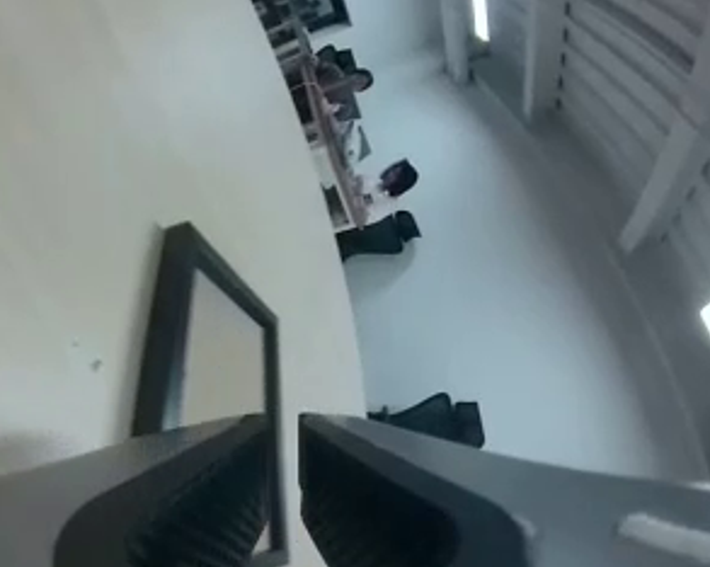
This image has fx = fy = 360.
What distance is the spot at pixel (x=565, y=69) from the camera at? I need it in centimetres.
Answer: ~247.0 centimetres
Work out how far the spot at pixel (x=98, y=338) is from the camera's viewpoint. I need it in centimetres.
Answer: ~10.7 centimetres
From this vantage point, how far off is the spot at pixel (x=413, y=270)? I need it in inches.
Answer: ~104.5 inches
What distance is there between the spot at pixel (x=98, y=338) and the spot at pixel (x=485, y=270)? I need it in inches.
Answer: ~102.7 inches
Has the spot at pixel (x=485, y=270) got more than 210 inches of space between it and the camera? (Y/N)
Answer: N
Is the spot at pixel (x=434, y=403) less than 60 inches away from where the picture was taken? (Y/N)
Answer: N
